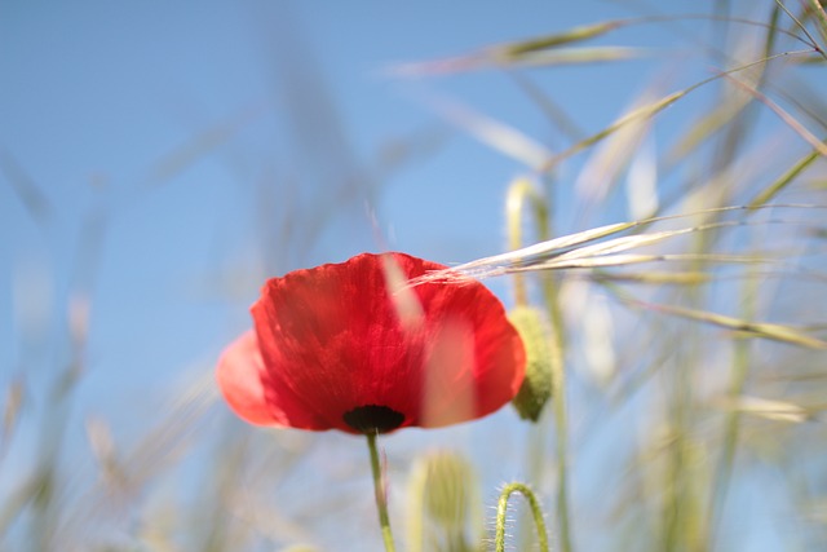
The camera is separated from the red poppy flower located at (372, 349) by 23.6 cm.
The picture puts the black center of poppy located at (374, 419) at a depth of 24.7 cm.
Along the camera's viewing axis, the green seed pod located at (534, 362) is 26.4 cm out.
The red poppy flower located at (372, 349) lies at a distance from the black center of poppy located at (374, 419) of about 1.8 cm.
